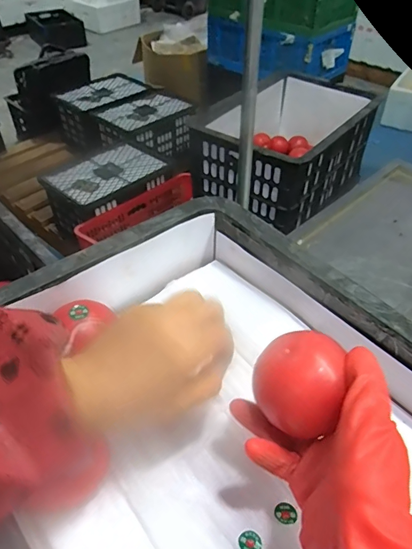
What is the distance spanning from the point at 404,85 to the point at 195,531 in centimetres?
282.4

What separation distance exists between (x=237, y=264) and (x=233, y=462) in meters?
0.211

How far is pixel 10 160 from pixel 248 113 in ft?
7.041

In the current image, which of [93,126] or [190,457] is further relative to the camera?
[93,126]

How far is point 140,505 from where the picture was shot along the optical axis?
318 mm

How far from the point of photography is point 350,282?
0.387 m

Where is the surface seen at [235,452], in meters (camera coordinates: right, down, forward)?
(0.024, 0.147, 0.353)

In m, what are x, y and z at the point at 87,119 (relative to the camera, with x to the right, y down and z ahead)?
(-0.607, -0.793, 2.189)

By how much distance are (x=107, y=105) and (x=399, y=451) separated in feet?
7.370

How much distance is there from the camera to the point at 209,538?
1.015ft

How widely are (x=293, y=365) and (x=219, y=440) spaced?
122mm

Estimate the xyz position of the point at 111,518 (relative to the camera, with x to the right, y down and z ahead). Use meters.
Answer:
(-0.069, 0.177, 0.310)

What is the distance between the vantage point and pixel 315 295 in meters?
0.398

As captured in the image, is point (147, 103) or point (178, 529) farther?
point (147, 103)

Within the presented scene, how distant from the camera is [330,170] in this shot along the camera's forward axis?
109.0 cm

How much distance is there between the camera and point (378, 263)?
780mm

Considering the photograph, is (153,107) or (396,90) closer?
(153,107)

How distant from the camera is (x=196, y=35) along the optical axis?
2582 mm

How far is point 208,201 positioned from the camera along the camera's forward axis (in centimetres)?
47.4

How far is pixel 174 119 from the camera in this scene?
7.034 ft

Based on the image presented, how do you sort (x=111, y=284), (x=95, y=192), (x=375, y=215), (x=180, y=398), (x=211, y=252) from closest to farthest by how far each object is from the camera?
(x=180, y=398)
(x=111, y=284)
(x=211, y=252)
(x=375, y=215)
(x=95, y=192)

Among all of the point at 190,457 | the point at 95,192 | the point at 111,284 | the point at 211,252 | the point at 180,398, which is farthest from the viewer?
the point at 95,192

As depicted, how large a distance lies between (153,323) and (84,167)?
5.290 feet
